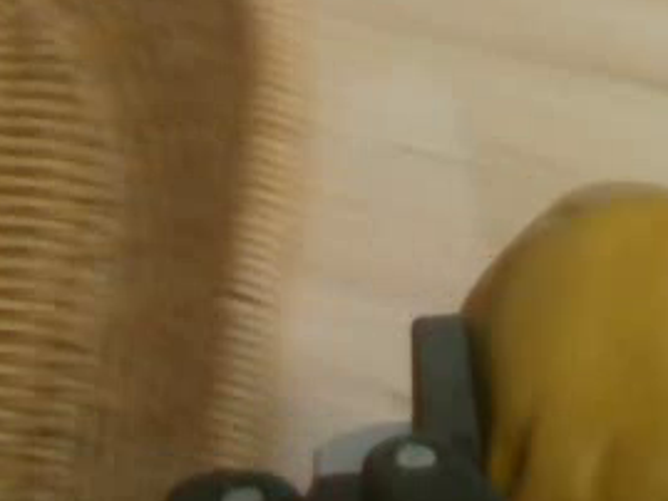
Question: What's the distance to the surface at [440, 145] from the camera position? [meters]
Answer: Estimated at 0.378 meters.

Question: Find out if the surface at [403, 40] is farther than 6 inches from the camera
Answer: yes

